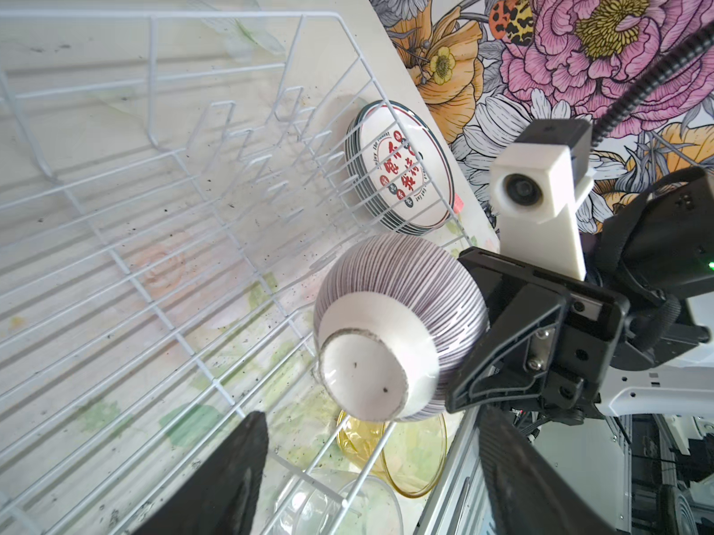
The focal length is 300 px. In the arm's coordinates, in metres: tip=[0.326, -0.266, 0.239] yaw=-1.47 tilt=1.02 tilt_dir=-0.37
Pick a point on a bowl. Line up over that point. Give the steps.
Bowl: pixel (398, 324)
Going straight down, the gripper lands at: (215, 409)
Gap right in the image ~ 0.024 m
Gap up in the image ~ 0.037 m
Image right, in the arm's axes = (cos(yaw), sin(yaw)) = (cos(-1.47), sin(-1.47)) = (0.101, -0.995)
Image up, in the arm's axes = (-sin(yaw), cos(yaw)) = (0.995, 0.101)
Move = gap right * image right + gap up * image up = 0.024 * (0.101, -0.995) + 0.037 * (0.995, 0.101) = (0.039, -0.020) m
Goal = tip + move = (0.326, -0.266) + (0.039, -0.020) = (0.365, -0.286) m
Distance to move = sqrt(0.039**2 + (-0.020)**2) = 0.044 m
Lined up before the move (within 0.02 m)? 0.044 >= 0.02, so no
